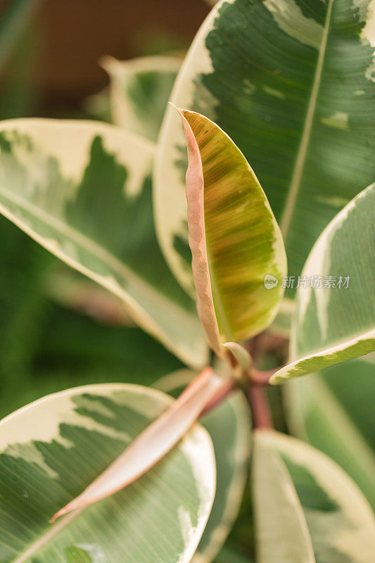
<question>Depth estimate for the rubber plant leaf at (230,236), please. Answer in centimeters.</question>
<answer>30.1 centimeters</answer>
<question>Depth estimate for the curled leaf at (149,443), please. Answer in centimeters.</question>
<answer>33.3 centimeters</answer>
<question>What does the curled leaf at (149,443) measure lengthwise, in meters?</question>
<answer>0.097 meters</answer>
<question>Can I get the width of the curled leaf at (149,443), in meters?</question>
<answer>0.014 meters</answer>
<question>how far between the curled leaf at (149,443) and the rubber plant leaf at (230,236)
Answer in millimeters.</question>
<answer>101 millimeters</answer>
